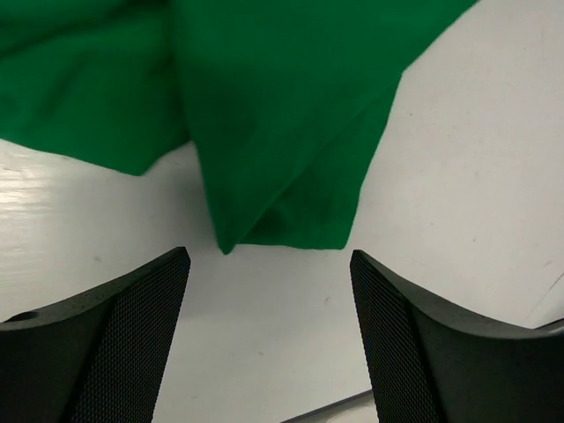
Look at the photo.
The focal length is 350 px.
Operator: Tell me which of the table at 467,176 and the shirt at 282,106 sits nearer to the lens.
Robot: The shirt
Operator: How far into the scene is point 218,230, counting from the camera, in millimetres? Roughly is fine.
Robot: 185 millimetres
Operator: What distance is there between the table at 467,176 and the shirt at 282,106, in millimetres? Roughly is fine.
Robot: 162 millimetres
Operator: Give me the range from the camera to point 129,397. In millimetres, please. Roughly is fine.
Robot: 95 millimetres
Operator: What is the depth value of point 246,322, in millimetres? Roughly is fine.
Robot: 220 millimetres
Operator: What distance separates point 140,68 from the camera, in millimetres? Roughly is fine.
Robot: 144 millimetres
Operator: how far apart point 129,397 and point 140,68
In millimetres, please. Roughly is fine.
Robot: 123 millimetres
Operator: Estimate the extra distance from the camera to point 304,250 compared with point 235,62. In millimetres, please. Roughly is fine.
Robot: 61 millimetres
